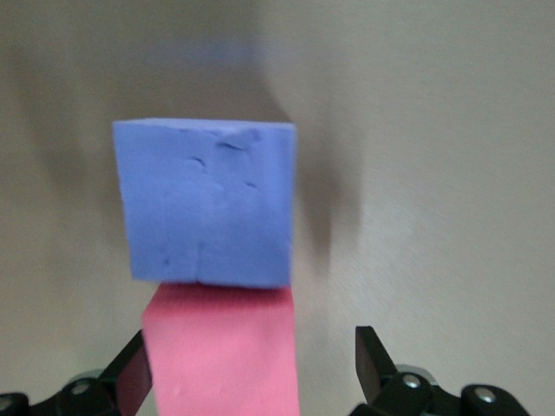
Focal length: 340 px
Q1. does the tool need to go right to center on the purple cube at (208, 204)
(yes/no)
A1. No

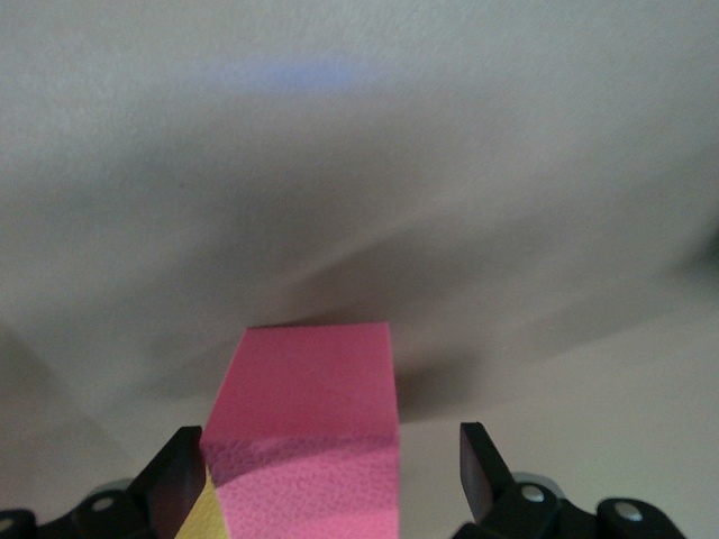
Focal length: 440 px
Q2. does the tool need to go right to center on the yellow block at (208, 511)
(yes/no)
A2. No

